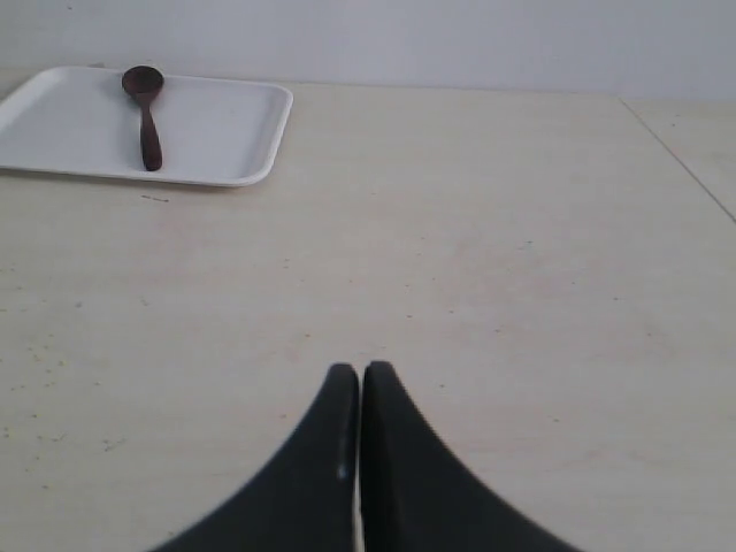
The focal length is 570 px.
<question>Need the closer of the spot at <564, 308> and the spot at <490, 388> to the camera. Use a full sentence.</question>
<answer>The nearer to the camera, of the spot at <564, 308> and the spot at <490, 388>, is the spot at <490, 388>.</answer>
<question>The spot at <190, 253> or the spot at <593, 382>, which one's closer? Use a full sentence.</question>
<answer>Between the spot at <593, 382> and the spot at <190, 253>, the one more in the foreground is the spot at <593, 382>.</answer>
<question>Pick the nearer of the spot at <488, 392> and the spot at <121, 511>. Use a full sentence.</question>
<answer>When the spot at <488, 392> and the spot at <121, 511> are compared by distance to the camera, the closer is the spot at <121, 511>.</answer>
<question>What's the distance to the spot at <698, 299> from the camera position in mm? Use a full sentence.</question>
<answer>The z-distance from the camera to the spot at <698, 299> is 393 millimeters.</answer>
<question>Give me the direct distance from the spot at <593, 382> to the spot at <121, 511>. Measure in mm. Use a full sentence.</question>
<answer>The Euclidean distance from the spot at <593, 382> to the spot at <121, 511> measures 258 millimeters.</answer>
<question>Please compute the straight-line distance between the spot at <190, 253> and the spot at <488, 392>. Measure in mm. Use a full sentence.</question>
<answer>The direct distance between the spot at <190, 253> and the spot at <488, 392> works out to 222 millimeters.</answer>
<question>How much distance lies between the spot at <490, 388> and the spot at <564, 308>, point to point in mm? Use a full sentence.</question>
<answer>A straight line from the spot at <490, 388> to the spot at <564, 308> would be 91 millimeters long.</answer>
